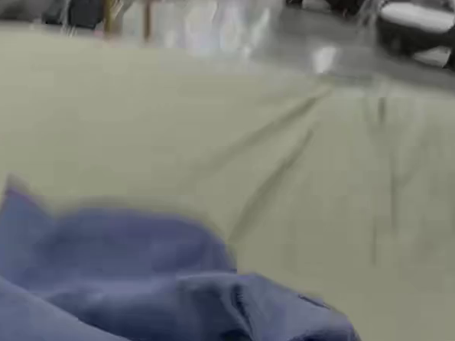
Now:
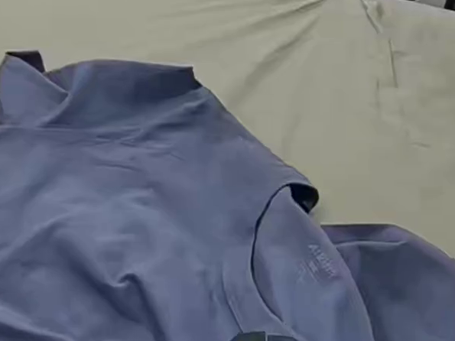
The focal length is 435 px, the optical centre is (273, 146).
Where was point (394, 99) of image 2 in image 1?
[394, 251]
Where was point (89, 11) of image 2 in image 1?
[67, 110]
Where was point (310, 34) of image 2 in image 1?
[307, 152]
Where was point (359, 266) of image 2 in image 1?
out of view
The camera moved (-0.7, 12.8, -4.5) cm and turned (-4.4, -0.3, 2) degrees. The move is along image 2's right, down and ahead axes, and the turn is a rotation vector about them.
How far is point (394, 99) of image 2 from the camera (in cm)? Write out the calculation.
Match in image 1: (394, 251)
Lens distortion: too large to triangulate
Depth by eye ≈ 49.6 cm
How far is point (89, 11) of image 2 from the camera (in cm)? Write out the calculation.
Match in image 1: (67, 110)
Lens distortion: too large to triangulate
Depth by eye ≈ 63.4 cm
